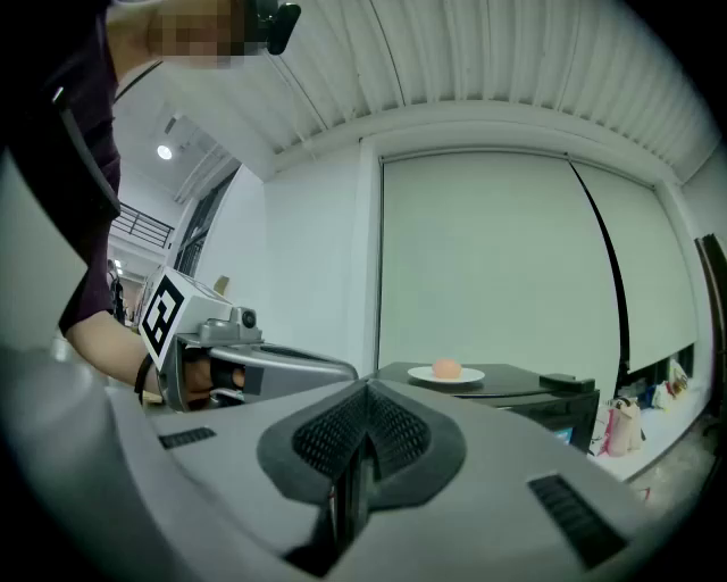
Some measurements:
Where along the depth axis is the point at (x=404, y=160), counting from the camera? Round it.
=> Depth: 119 cm.
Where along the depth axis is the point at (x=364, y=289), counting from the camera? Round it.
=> Depth: 83 cm.
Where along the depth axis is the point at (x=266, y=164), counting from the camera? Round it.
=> Depth: 138 cm.
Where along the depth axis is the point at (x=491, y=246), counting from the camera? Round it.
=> Depth: 86 cm.
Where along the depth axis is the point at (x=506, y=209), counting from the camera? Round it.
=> Depth: 86 cm.
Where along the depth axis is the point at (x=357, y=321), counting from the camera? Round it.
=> Depth: 80 cm.
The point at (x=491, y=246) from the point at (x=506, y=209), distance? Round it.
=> 32 cm or so.
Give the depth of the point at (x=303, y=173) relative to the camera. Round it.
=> About 132 cm from the camera.
